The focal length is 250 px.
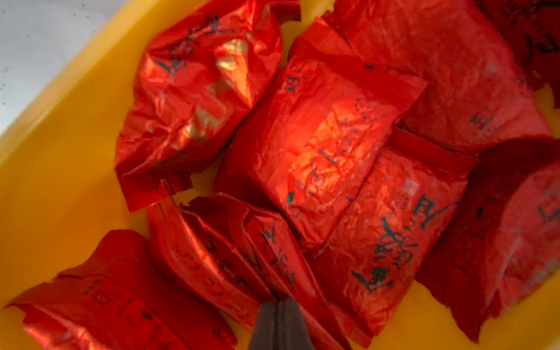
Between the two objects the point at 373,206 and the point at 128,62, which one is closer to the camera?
the point at 128,62

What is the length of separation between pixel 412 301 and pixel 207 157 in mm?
113

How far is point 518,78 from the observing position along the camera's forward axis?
0.09 metres

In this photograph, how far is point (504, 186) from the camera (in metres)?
0.10

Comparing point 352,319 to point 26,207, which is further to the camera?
point 352,319

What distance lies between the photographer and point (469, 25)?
0.08m

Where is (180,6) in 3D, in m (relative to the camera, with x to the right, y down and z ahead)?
(-0.031, -0.048, 0.074)

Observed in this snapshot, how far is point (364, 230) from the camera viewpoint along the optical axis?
0.364 feet

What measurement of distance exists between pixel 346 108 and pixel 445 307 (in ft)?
0.29

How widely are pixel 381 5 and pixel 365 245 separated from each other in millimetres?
91

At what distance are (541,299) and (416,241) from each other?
4.1 centimetres

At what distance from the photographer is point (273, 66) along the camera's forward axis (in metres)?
0.09

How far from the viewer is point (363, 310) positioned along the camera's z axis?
0.12m

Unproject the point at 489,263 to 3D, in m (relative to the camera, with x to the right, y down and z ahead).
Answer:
(0.077, 0.030, 0.091)

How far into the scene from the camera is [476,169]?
4.27 inches

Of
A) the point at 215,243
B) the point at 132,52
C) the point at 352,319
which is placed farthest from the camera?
the point at 352,319

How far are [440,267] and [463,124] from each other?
0.06m

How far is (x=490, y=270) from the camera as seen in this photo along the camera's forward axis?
0.09m

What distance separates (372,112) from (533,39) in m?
0.09

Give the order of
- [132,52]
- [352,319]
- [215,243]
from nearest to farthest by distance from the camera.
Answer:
[132,52], [215,243], [352,319]

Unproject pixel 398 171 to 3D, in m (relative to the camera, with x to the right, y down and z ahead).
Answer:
(0.051, -0.002, 0.107)

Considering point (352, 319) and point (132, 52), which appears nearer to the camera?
point (132, 52)

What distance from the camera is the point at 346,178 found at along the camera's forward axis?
0.09 meters
